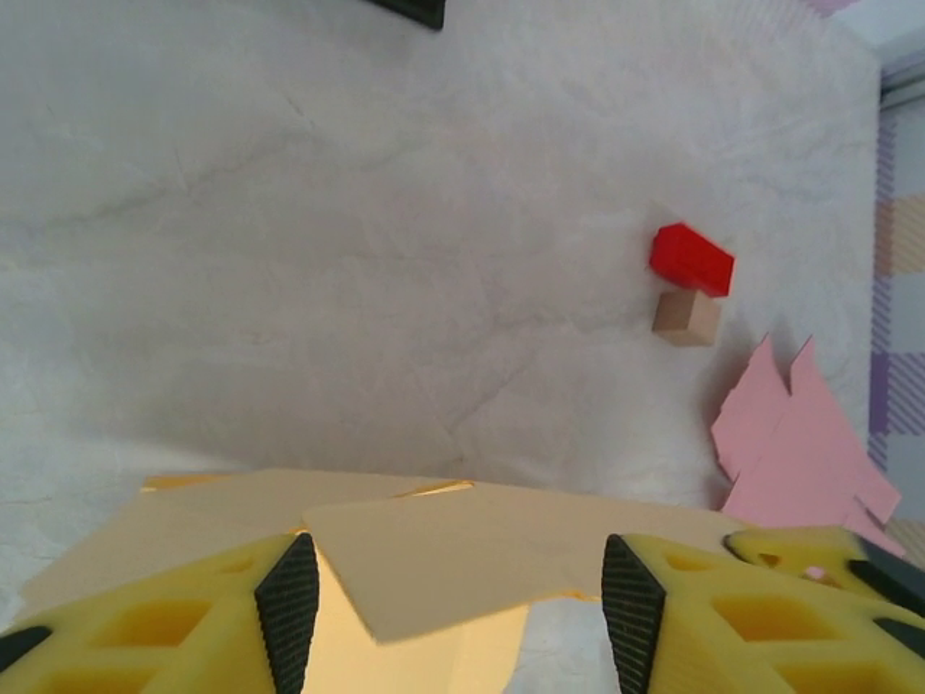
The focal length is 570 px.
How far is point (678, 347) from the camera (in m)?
0.416
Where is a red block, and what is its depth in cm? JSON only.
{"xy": [685, 259], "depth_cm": 38.8}
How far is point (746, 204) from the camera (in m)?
0.464
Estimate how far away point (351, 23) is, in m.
0.290
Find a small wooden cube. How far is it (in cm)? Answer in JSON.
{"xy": [688, 314], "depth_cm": 37.9}
